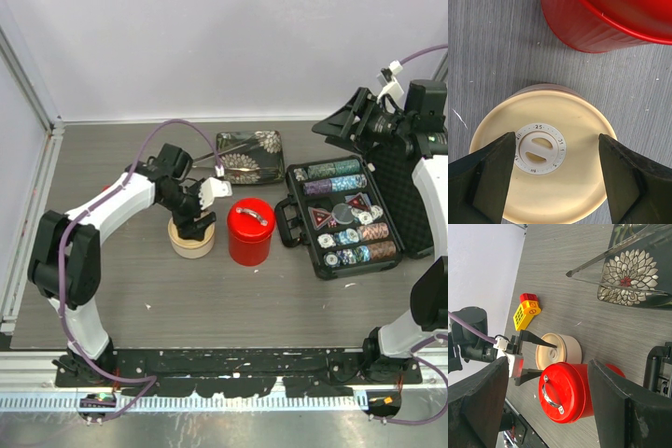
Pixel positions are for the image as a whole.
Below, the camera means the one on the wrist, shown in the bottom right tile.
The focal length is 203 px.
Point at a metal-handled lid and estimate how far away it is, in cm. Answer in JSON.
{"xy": [563, 393], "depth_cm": 34.1}
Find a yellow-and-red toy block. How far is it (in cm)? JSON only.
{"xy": [526, 311], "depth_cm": 67.9}
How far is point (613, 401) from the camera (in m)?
0.089
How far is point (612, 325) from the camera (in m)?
0.469
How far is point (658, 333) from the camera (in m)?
0.385
